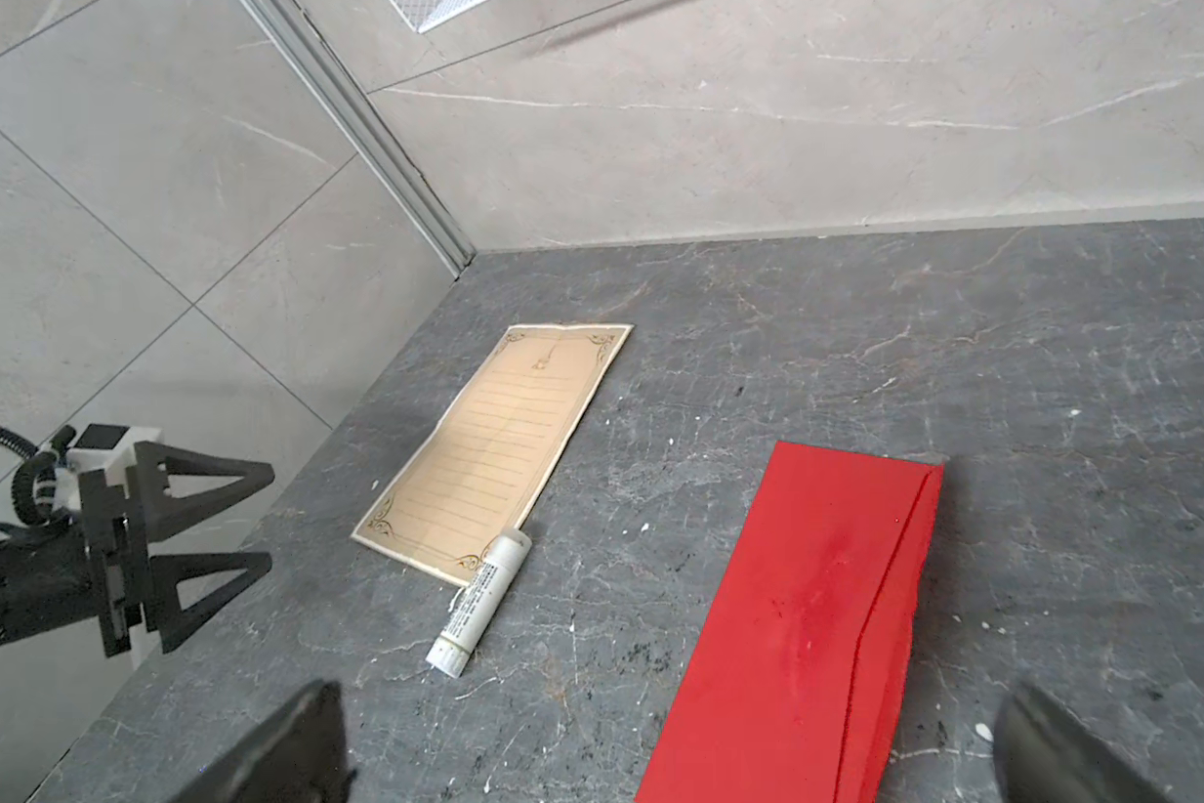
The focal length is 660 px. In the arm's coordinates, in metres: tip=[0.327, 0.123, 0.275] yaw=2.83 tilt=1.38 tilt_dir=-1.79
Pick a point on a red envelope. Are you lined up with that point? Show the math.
Red envelope: pixel (768, 760)
Going straight down, the gripper lands: below the image
Offset right in the image ~ -0.058 m
Offset up in the image ~ 0.089 m
Image right, in the arm's axes = (cos(yaw), sin(yaw)) = (cos(2.83), sin(2.83)) = (-0.952, 0.307)
Image up, in the arm's axes = (-sin(yaw), cos(yaw)) = (-0.307, -0.952)
Move = offset right * image right + offset up * image up = -0.058 * (-0.952, 0.307) + 0.089 * (-0.307, -0.952) = (0.028, -0.103) m
Goal = tip + move = (0.327, 0.123) + (0.028, -0.103) = (0.355, 0.020) m
Distance to move = sqrt(0.028**2 + (-0.103)**2) = 0.107 m
Lined up (within 0.02 m)? 0.107 >= 0.02, so no
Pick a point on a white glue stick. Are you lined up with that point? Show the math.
White glue stick: pixel (501, 561)
Going straight down, the gripper lands: below the image
Offset right in the image ~ -0.238 m
Offset up in the image ~ 0.233 m
Image right, in the arm's axes = (cos(yaw), sin(yaw)) = (cos(2.83), sin(2.83)) = (-0.952, 0.307)
Image up, in the arm's axes = (-sin(yaw), cos(yaw)) = (-0.307, -0.952)
Move = offset right * image right + offset up * image up = -0.238 * (-0.952, 0.307) + 0.233 * (-0.307, -0.952) = (0.155, -0.295) m
Goal = tip + move = (0.327, 0.123) + (0.155, -0.295) = (0.482, -0.172) m
Distance to move = sqrt(0.155**2 + (-0.295)**2) = 0.333 m
Lined up (within 0.02 m)? 0.333 >= 0.02, so no
